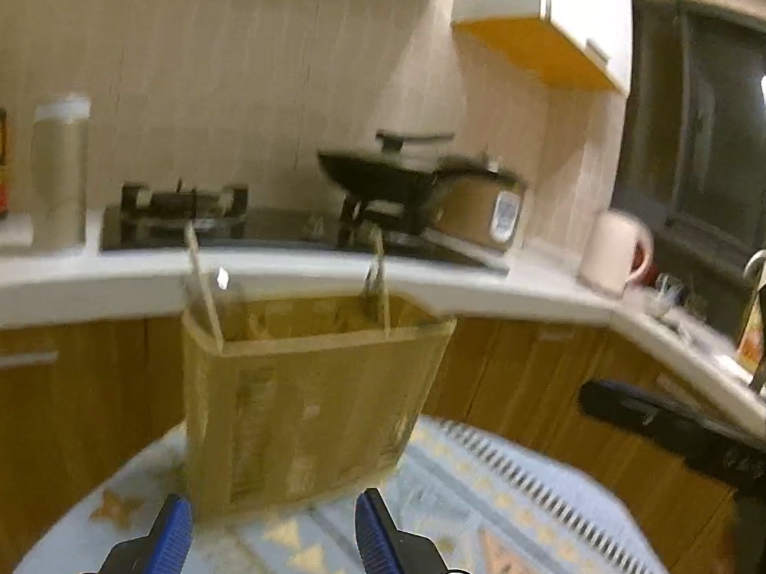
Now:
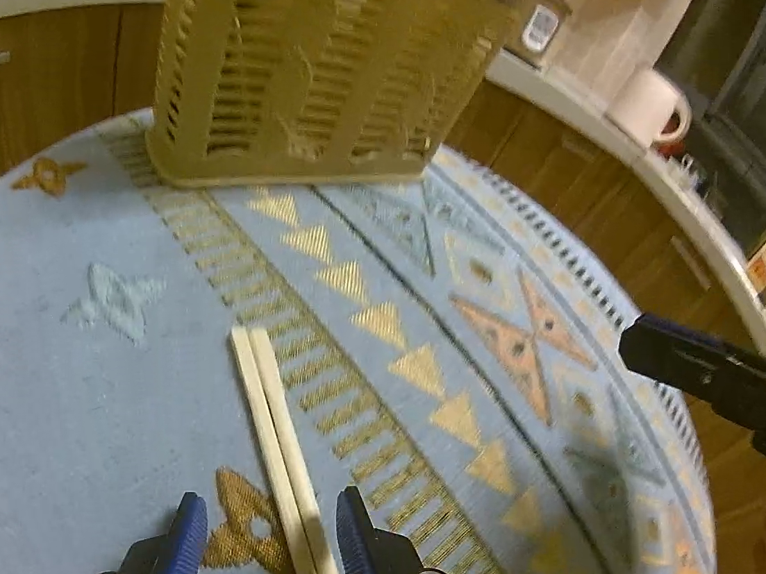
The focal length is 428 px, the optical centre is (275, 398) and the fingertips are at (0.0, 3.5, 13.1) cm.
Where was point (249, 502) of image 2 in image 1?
out of view
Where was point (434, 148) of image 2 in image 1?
[408, 434]
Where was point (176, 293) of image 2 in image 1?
out of view
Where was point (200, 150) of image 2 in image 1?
[225, 500]
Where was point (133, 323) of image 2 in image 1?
out of view
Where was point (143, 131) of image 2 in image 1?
[181, 465]
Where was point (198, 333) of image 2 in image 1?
out of view
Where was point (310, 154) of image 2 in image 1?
[304, 487]
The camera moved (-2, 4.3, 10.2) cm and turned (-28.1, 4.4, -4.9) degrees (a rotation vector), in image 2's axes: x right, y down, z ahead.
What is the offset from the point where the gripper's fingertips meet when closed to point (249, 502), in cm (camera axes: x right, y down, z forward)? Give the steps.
Same point in image 1: out of view, so can't triangulate
Depth ≈ 12.9 cm
Right of the camera = (x − centre x) × depth ÷ focal length = (249 − 275) × 12.9 ÷ 428 = -0.8 cm
Down from the camera = (y − centre y) × depth ÷ focal length = (502 − 398) × 12.9 ÷ 428 = 3.1 cm
Offset = (right, down, depth) − fingertips = (-0.8, 3.1, 12.9) − (0.0, 3.5, 13.1) = (-0.8, -0.4, -0.2) cm
If I closed now, would that point be between the fingertips? yes
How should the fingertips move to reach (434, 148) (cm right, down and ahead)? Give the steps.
Same point in image 1: (408, 434)
Lens distortion: too large to triangulate
Depth ≈ 23.2 cm
Right of the camera ≈ 10.4 cm
Down from the camera ≈ -16.5 cm
Offset = (right, down, depth) − fingertips = (10.4, -16.5, 23.2) − (0.0, 3.5, 13.1) = (10.4, -20.0, 10.1) cm
If I closed now, would that point be between the fingertips? no
